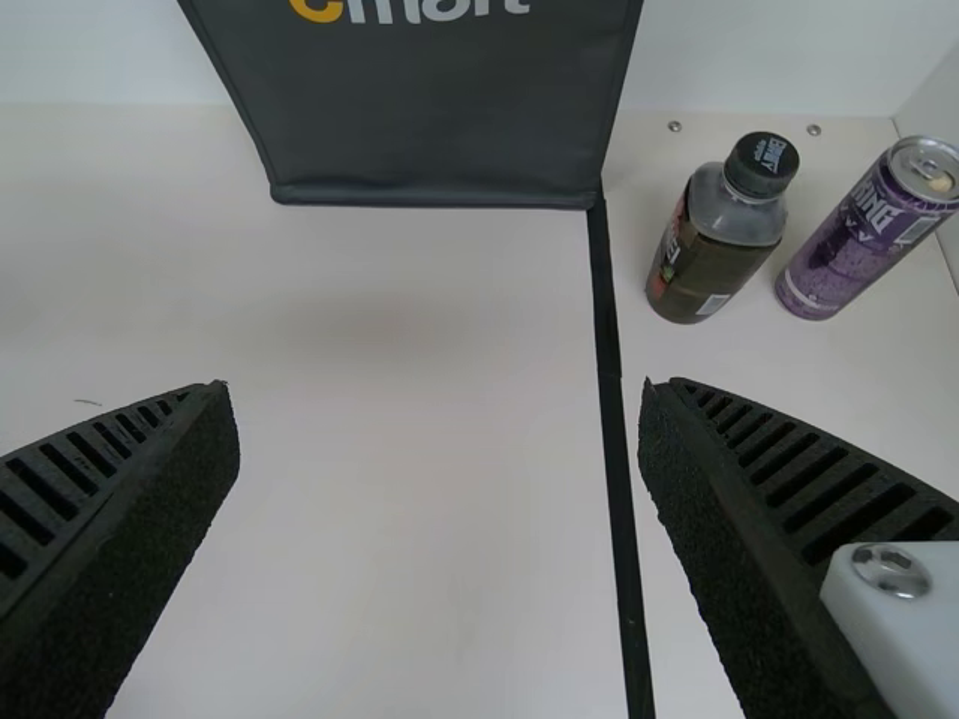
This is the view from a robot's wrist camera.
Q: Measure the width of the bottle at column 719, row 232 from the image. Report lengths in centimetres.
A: Around 7.1 cm
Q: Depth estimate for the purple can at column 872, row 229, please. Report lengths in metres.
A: Around 0.395 m
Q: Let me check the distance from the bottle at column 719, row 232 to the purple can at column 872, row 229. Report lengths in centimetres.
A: Around 10.9 cm
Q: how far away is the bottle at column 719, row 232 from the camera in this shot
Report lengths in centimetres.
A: Around 38.6 cm
